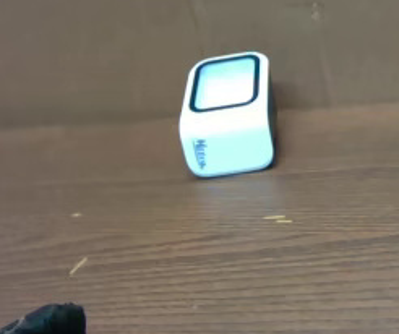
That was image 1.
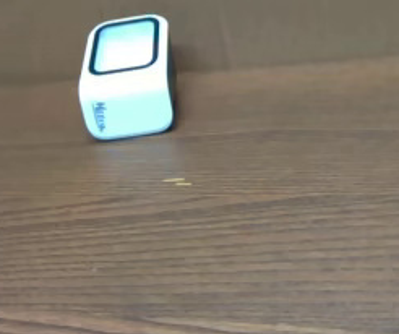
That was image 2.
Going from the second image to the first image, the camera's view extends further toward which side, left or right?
Left.
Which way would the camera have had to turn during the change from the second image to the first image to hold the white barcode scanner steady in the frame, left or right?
Right.
